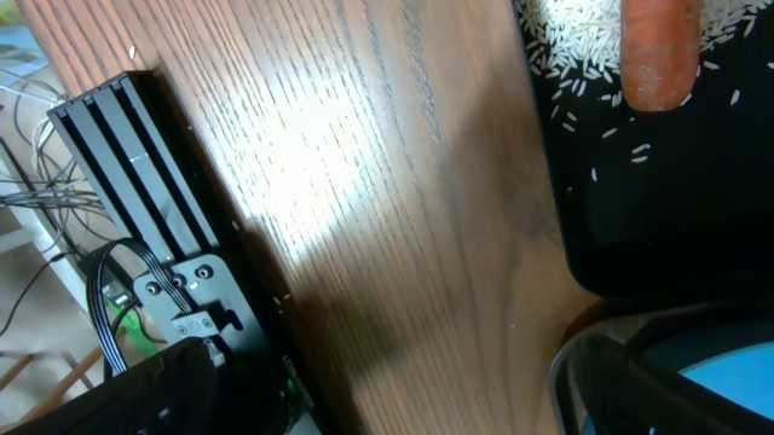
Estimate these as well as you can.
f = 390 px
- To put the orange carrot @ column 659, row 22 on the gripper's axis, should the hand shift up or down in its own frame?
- up
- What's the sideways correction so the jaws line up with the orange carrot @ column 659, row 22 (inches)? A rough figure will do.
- right by 4 inches
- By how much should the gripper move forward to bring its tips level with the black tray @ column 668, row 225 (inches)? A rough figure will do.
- 4 inches
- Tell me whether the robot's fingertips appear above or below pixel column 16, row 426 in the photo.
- above
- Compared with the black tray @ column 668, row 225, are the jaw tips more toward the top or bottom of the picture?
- bottom
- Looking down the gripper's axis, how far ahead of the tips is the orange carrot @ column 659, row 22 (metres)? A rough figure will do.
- 0.10 metres
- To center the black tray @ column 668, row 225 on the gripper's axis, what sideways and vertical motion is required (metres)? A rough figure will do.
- right by 0.15 metres, down by 0.02 metres
